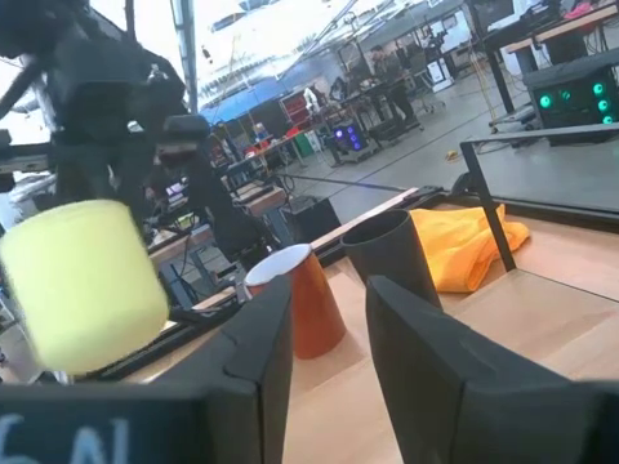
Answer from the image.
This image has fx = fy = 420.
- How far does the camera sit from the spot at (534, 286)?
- Close to 378 millimetres.
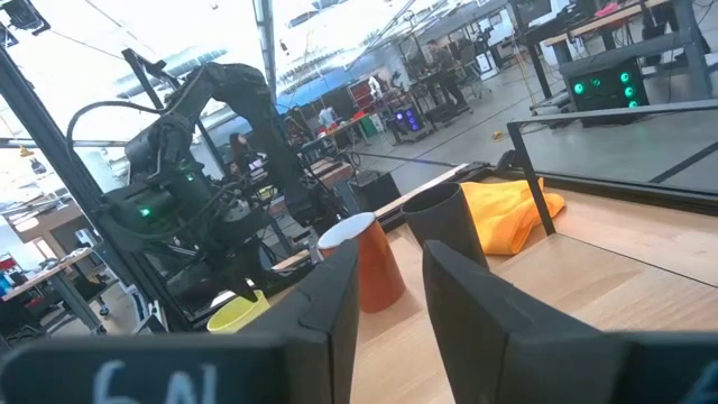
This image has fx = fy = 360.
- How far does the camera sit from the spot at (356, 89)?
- Close to 4285 millimetres.
